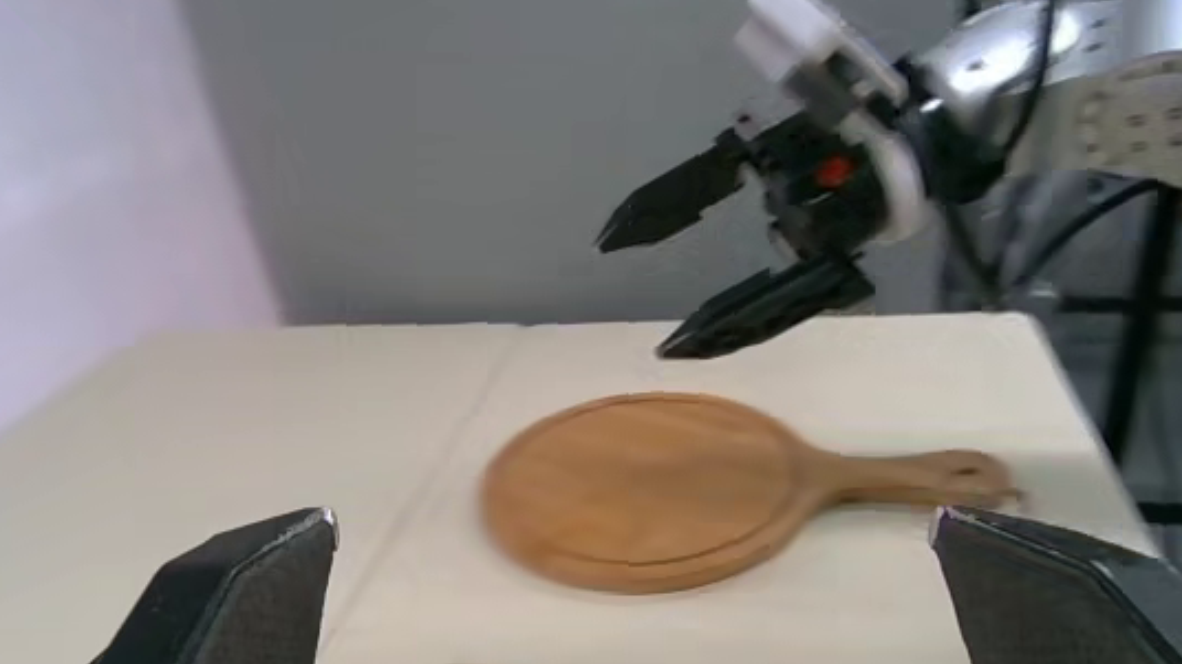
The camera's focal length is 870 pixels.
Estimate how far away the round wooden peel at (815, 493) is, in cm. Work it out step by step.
Real size: about 30.3 cm
Edge pixels: (484, 493), (1011, 493)
Apparent size = 1011 - 484 = 527 px
Distance from the camera = focal length * real size / apparent size = 870 * 30.3 / 527 = 50.0 cm
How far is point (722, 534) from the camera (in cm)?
47.4
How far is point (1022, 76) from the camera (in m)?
0.318
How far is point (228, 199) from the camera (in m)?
0.927
